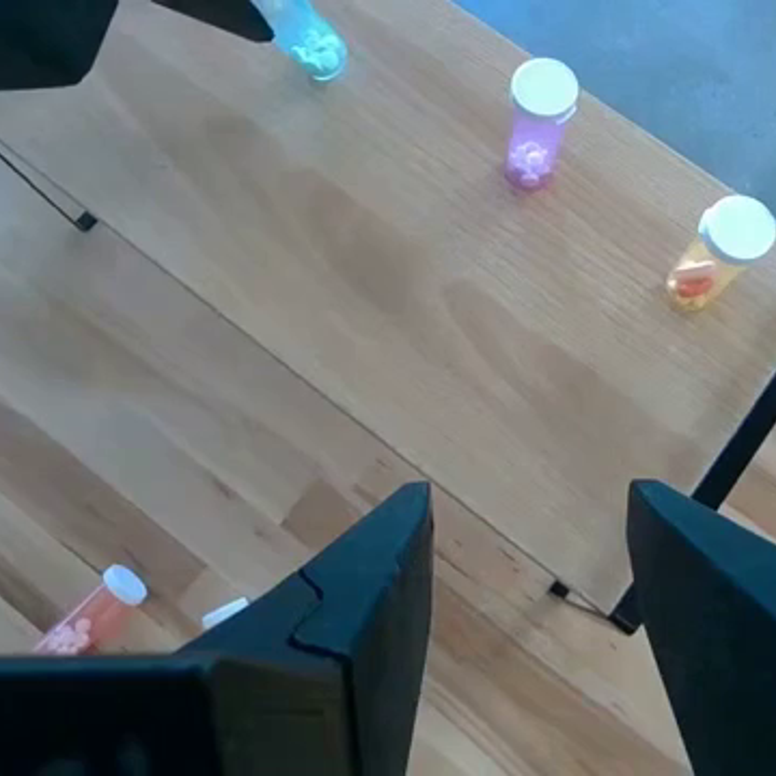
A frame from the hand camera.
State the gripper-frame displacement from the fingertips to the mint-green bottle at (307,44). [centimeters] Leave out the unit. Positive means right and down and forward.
(-9.0, -9.2, +26.5)
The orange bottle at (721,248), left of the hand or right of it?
right
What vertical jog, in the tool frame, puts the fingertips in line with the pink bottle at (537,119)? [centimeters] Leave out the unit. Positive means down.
-5.8
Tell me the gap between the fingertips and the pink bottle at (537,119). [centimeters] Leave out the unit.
20.8
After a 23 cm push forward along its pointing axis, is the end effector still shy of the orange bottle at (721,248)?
No.
